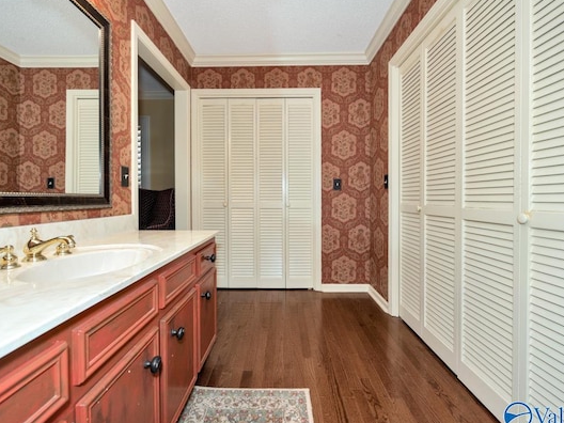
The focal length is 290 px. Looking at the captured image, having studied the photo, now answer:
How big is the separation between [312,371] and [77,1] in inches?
89.9

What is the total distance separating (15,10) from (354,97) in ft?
9.02

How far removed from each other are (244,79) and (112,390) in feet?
9.97

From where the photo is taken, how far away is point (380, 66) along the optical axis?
276 cm

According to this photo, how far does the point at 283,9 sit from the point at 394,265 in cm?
228

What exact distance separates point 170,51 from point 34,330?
2643mm

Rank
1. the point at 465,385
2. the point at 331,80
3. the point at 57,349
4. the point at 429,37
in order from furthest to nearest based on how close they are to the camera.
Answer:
the point at 331,80, the point at 429,37, the point at 465,385, the point at 57,349

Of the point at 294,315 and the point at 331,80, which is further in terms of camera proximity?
the point at 331,80

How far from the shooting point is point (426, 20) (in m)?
1.91

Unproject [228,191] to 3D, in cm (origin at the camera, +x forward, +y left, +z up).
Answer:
(313, 60, 22)

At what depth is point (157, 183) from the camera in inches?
163

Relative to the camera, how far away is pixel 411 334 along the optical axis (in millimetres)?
2163

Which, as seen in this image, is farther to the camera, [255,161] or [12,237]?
[255,161]

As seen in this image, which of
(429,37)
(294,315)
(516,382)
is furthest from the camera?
(294,315)

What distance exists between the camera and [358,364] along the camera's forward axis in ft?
5.77

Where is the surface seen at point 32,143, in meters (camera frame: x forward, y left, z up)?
(1.12, 1.00, 0.27)

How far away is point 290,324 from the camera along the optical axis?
2307 mm

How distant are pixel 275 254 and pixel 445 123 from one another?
6.63 ft

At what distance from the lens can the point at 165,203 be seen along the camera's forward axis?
3013 millimetres

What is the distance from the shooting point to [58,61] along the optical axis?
124cm

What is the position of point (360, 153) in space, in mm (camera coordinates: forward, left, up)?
(3104, -835, 623)

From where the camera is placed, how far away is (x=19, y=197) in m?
1.05

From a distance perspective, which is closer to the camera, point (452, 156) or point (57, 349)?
point (57, 349)
